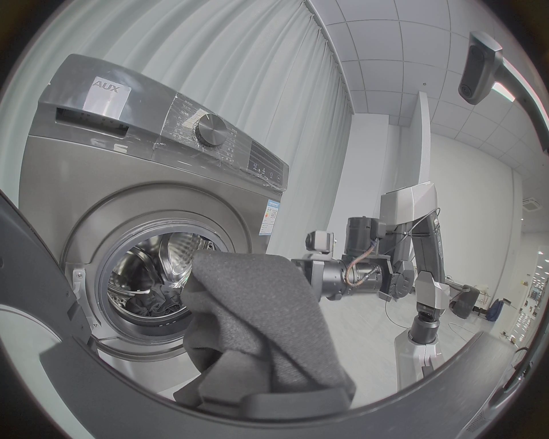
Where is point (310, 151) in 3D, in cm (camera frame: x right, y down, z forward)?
(36.5, -66.6, 138.3)

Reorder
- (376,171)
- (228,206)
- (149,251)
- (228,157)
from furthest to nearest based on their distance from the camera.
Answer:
(376,171)
(149,251)
(228,206)
(228,157)

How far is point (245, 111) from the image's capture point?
72.3 cm

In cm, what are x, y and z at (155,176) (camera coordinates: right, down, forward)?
(-18.0, -6.4, 18.4)

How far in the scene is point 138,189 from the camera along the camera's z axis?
0.567ft

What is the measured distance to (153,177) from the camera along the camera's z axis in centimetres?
18.2

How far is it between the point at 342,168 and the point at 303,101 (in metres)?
1.600

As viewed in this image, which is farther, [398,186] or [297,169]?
[398,186]

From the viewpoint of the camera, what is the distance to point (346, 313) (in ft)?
3.430

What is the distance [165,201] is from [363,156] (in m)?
2.888

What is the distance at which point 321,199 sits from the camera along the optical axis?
189.9cm

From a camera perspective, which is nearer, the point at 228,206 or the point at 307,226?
the point at 228,206

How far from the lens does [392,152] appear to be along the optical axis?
208.1 centimetres

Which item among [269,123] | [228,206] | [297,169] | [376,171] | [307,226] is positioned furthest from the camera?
[376,171]

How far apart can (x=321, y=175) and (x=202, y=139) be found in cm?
170.5

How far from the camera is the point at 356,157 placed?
2.301 m

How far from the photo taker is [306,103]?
111.3cm

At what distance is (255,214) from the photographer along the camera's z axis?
396mm

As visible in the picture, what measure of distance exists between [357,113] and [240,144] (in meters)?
3.361

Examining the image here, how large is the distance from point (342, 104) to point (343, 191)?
1447 mm

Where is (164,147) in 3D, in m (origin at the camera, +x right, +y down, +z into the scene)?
(-0.165, -0.107, 0.178)

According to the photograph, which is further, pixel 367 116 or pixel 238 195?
pixel 367 116

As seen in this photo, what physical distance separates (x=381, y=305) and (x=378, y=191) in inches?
68.77
